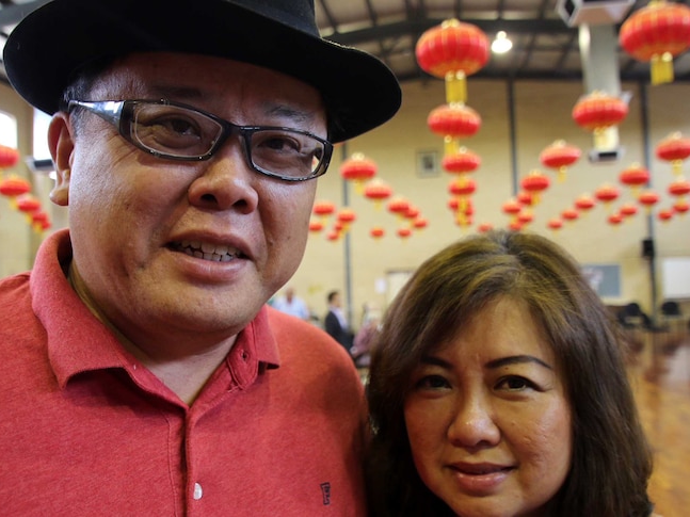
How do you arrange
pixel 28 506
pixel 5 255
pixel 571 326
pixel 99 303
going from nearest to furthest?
pixel 28 506, pixel 99 303, pixel 571 326, pixel 5 255

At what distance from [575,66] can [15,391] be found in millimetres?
15209

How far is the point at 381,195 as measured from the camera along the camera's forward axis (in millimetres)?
9286

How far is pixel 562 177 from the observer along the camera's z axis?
8509mm

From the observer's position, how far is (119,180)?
0.72 metres

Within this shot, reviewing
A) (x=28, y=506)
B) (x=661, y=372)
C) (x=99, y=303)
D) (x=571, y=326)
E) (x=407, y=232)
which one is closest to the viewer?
(x=28, y=506)

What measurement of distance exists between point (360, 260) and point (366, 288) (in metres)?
0.75

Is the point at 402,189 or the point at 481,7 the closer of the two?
the point at 481,7

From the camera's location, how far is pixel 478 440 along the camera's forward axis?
936 mm

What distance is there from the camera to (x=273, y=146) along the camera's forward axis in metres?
0.82

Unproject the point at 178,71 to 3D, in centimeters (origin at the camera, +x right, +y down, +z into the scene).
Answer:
(-23, -26, 74)

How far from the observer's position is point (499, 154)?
14310 mm

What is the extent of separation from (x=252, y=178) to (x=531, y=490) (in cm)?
73

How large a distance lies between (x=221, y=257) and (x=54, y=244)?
365 millimetres

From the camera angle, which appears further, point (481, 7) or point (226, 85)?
point (481, 7)

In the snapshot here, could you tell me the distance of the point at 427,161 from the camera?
14.5 m

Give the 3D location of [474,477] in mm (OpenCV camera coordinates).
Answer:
(228, 387, 954)

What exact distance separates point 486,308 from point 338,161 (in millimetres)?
13710

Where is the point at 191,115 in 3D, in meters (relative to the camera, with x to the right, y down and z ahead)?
(-0.22, -0.20, 0.74)

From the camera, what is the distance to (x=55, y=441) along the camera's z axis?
70cm

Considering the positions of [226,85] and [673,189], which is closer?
[226,85]

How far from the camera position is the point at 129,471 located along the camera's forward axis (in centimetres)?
74

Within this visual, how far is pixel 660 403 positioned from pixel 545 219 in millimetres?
9154
